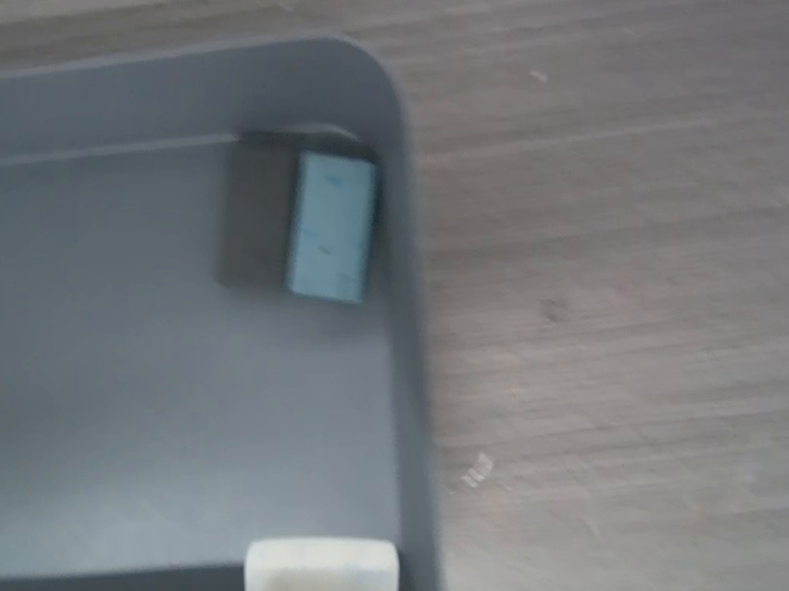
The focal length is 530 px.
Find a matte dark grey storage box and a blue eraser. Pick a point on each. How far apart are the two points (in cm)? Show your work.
Matte dark grey storage box: at (411, 388), depth: about 18.3 cm
Blue eraser: at (332, 227), depth: about 17.9 cm
Offset across the image: about 5.8 cm
Depth offset = 18.3 - 17.9 = 0.4 cm
Total distance = sqrt(offset across the image^2 + depth offset^2) = sqrt(5.8^2 + 0.4^2) = 5.8 cm
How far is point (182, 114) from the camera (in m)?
0.18
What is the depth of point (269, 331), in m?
0.19
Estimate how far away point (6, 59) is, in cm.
19.8
